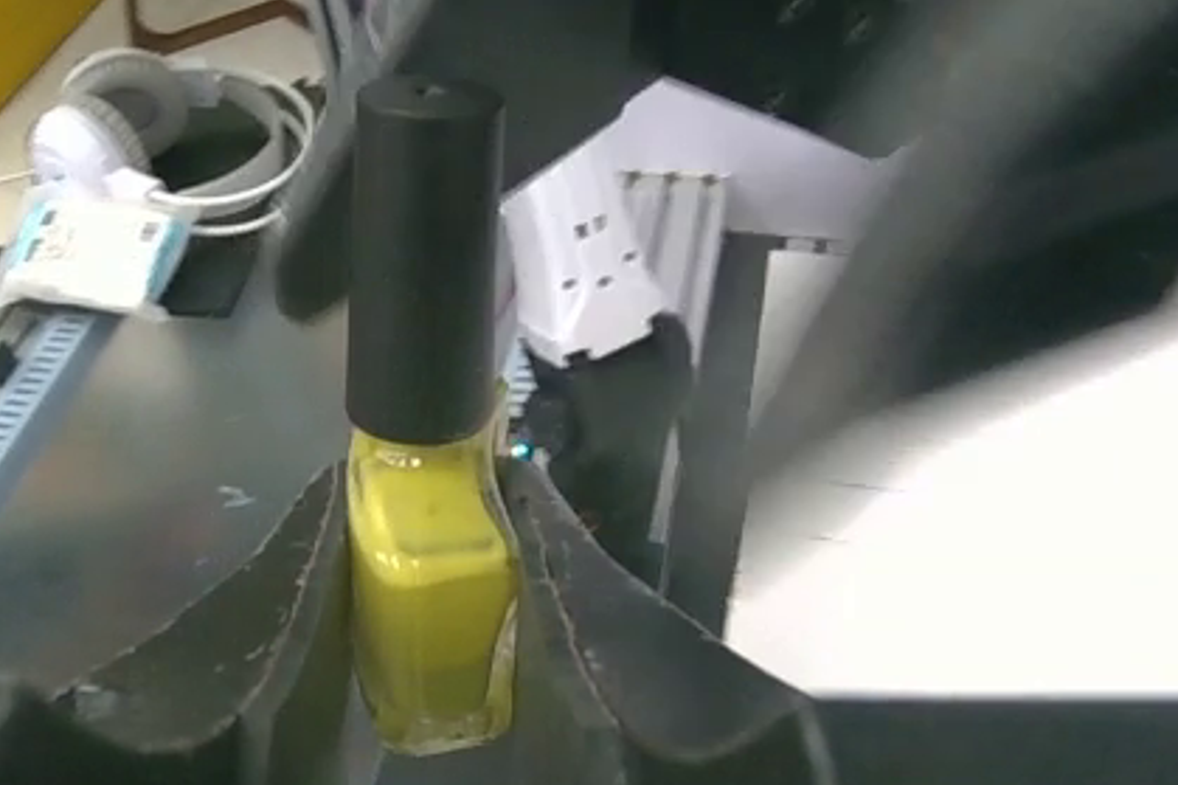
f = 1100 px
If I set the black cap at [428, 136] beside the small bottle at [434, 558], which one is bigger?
the small bottle
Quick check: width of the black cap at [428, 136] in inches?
0.5 inches
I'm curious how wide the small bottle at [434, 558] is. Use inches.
0.6 inches
